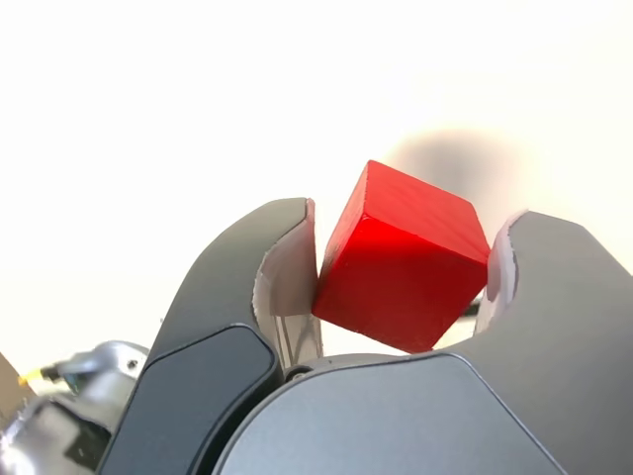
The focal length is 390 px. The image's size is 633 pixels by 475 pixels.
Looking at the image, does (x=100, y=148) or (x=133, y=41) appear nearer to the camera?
(x=133, y=41)

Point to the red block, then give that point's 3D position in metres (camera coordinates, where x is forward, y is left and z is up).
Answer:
(404, 260), at (0.103, -0.024, -0.006)

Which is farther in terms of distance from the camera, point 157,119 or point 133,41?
point 157,119

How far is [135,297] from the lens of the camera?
0.37 meters

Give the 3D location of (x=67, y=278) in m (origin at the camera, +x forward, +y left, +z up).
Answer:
(0.377, 0.242, -0.040)

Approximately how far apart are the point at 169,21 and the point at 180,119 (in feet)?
0.21

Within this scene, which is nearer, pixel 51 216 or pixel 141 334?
pixel 51 216

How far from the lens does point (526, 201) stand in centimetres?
26.9

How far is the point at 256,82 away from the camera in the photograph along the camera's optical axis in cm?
26.1

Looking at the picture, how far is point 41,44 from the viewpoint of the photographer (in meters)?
0.27

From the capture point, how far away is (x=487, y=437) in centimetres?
4.9

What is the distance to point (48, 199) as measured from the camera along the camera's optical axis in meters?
0.34

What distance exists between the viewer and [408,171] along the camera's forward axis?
0.895ft

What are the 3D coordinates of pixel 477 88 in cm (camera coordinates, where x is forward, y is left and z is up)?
(24.1, -10.3, 9.4)

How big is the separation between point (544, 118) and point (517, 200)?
0.06 meters

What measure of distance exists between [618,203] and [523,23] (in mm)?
138

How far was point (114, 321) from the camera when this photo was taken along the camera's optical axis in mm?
395

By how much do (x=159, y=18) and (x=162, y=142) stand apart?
3.32 inches
